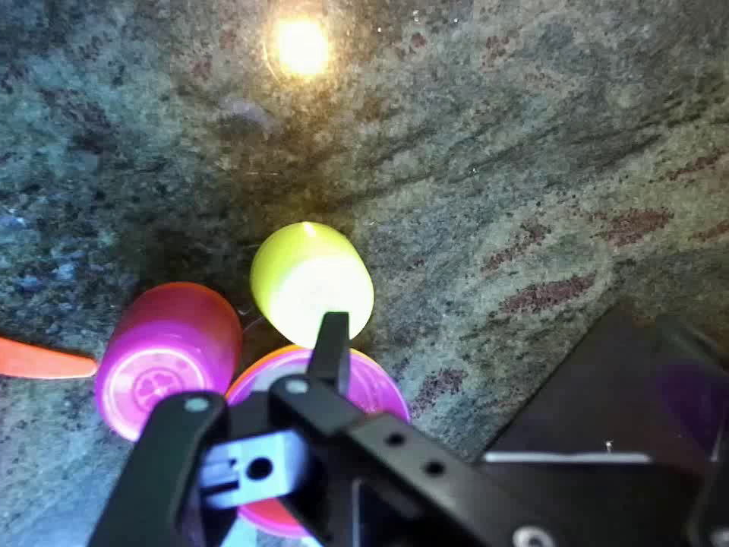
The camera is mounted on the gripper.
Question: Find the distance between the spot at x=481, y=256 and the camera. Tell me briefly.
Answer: About 0.392 meters from the camera.

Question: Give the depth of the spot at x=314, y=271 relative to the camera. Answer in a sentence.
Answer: It's about 0.299 meters away.

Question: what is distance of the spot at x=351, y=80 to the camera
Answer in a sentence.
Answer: It's 0.347 meters away.

